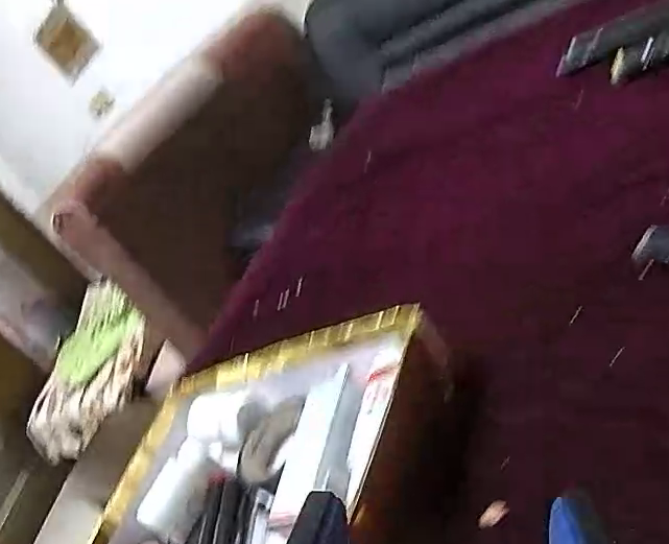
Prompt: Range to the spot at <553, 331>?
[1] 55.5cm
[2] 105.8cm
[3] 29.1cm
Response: 3

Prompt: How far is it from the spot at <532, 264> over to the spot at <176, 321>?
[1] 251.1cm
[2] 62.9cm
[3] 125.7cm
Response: 3

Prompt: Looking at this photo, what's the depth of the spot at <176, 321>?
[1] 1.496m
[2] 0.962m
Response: 1

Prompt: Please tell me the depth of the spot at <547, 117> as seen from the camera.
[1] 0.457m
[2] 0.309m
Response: 1

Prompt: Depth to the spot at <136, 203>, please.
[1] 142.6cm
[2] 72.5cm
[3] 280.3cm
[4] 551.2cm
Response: 1

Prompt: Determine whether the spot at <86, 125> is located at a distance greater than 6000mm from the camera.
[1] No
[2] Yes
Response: 1

